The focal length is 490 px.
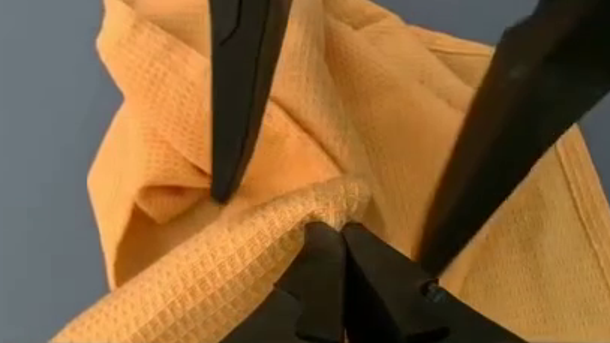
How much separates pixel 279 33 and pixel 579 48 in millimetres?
63

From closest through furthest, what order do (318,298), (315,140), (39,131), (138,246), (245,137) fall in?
(318,298) → (245,137) → (315,140) → (138,246) → (39,131)

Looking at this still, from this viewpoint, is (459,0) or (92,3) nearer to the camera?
(459,0)

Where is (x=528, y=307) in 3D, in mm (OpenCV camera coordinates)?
(96, 59, 209)

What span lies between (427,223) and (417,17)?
0.672 ft

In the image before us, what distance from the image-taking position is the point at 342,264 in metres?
0.084

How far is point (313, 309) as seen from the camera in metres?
0.067

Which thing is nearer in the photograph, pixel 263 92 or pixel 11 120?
pixel 263 92

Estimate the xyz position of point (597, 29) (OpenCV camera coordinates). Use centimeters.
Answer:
(5.3, -2.6, 8.9)

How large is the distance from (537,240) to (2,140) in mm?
369

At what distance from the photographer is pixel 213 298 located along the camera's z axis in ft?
0.375

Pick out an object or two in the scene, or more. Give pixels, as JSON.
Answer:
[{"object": "towel", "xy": [313, 207]}]

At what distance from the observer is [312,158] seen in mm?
176

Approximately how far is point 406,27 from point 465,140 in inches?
6.61

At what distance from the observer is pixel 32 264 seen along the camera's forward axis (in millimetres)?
305

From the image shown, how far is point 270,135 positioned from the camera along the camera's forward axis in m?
0.183

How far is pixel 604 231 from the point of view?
0.210 m

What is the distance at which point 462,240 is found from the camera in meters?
0.109
